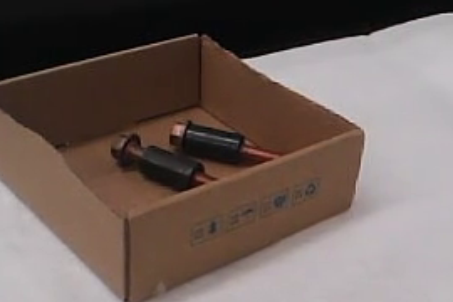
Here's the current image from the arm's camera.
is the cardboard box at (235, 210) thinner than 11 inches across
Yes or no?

Yes.

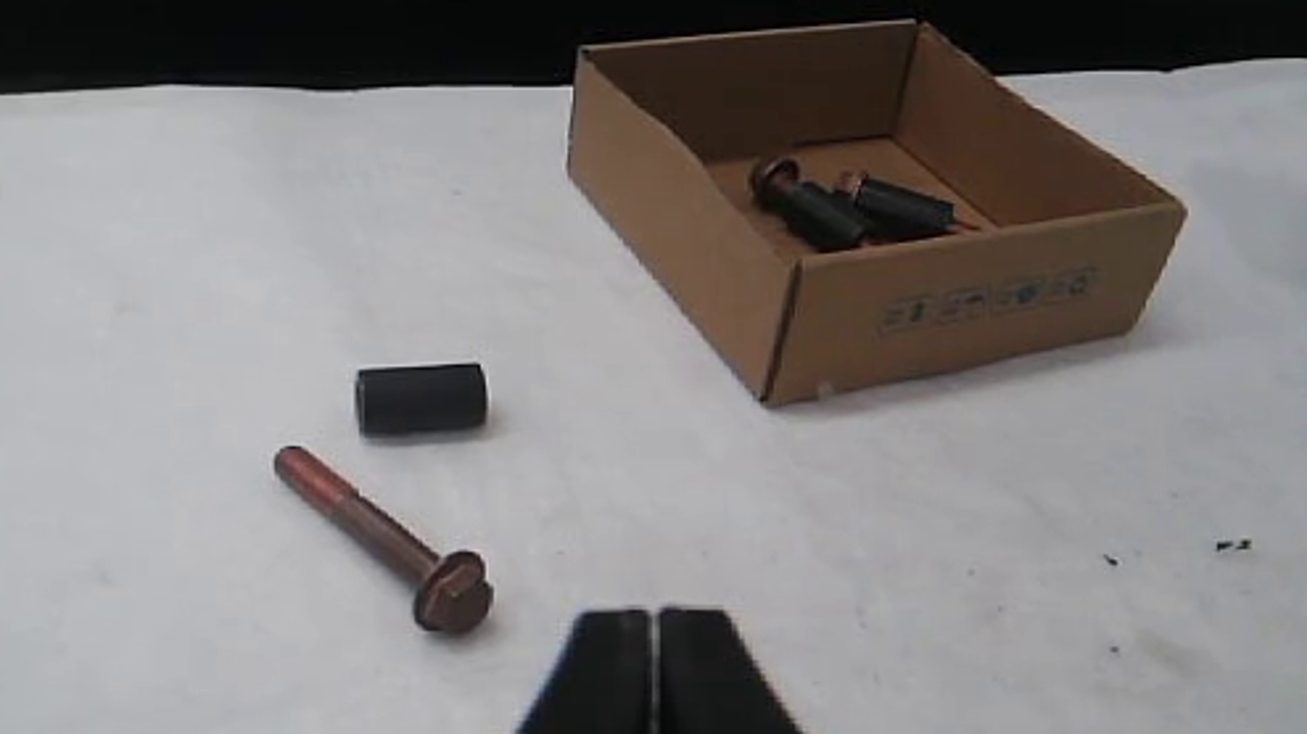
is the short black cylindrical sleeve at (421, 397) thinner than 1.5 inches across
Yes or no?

Yes.

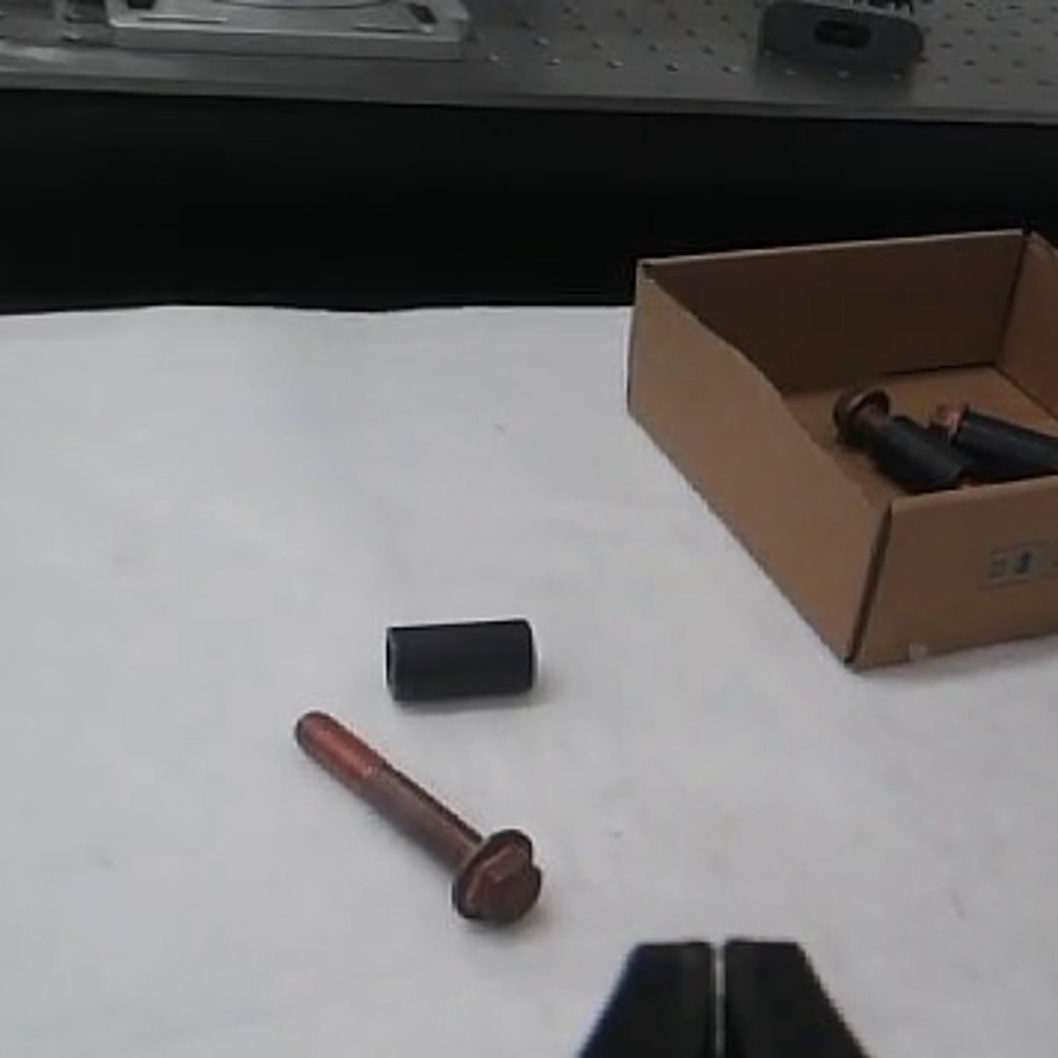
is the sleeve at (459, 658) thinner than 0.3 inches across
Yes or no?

No.

